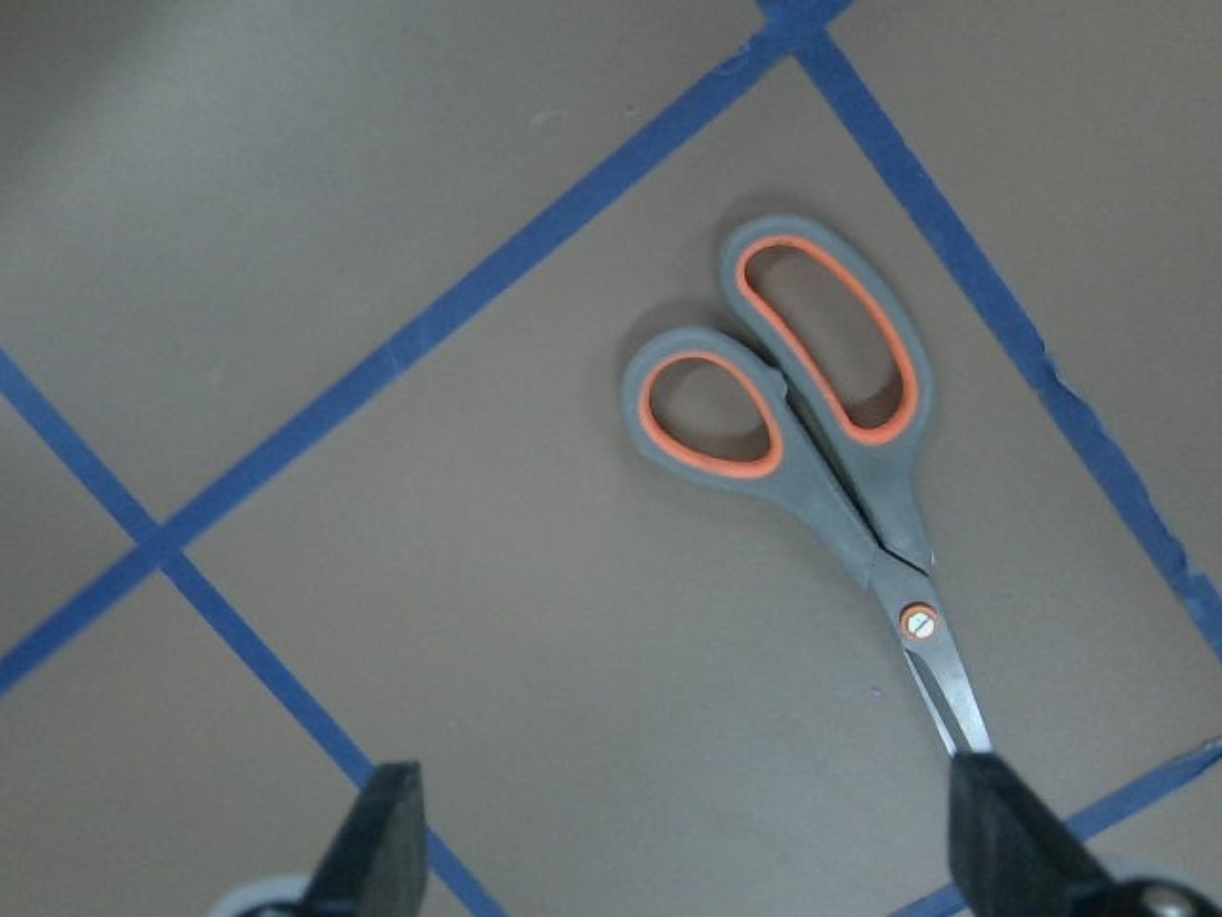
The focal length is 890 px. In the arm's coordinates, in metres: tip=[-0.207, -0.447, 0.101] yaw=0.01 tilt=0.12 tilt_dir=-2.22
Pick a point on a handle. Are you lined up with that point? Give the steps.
Handle: pixel (875, 457)
Where the gripper would land: (682, 587)
Offset right in the image ≈ 0.052 m
Offset up in the image ≈ 0.041 m
Image right, in the arm's axes = (cos(yaw), sin(yaw)) = (cos(0.01), sin(0.01)) = (1.000, 0.010)
Image up, in the arm's axes = (-sin(yaw), cos(yaw)) = (-0.010, 1.000)
Move = offset right × image right + offset up × image up = 0.052 × (1.000, 0.010) + 0.041 × (-0.010, 1.000) = (0.052, 0.042) m
Target = tip + move = (-0.207, -0.447) + (0.052, 0.042) = (-0.155, -0.405) m
Distance to move = √(0.052² + 0.042²) = 0.067 m
Lined up (within 0.02 m)? 0.067 ≥ 0.02, so no
